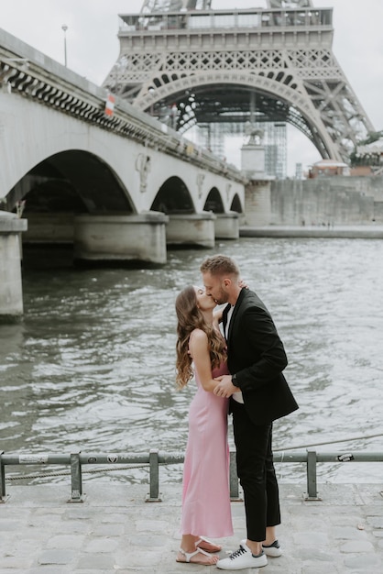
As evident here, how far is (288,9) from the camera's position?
217ft

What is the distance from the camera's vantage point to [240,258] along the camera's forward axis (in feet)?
103

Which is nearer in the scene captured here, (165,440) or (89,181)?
(165,440)

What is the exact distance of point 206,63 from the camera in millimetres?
66625

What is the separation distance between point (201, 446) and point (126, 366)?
695cm

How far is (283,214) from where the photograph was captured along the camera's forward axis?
61750 millimetres

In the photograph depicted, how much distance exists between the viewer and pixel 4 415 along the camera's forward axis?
831 centimetres

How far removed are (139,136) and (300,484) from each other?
2258 cm

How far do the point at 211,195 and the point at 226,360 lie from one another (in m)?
46.3

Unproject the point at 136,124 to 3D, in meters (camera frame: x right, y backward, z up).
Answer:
(-1.77, -25.45, 5.27)

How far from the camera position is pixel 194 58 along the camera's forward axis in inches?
2596

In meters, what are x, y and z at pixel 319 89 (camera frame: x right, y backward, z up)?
(10.35, -63.59, 15.99)

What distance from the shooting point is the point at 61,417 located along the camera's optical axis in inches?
325

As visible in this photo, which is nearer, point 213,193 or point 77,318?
point 77,318

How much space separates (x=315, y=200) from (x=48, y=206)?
2907 centimetres

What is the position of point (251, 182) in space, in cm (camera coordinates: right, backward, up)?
(477, -6241, 826)

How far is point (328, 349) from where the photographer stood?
479 inches

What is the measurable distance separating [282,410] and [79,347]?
8.82m

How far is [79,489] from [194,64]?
212 ft

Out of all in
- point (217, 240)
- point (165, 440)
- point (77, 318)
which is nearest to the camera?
point (165, 440)

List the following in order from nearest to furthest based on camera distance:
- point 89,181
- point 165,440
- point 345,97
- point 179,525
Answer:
point 179,525 → point 165,440 → point 89,181 → point 345,97

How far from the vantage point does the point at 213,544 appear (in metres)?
4.20

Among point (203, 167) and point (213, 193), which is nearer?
point (203, 167)
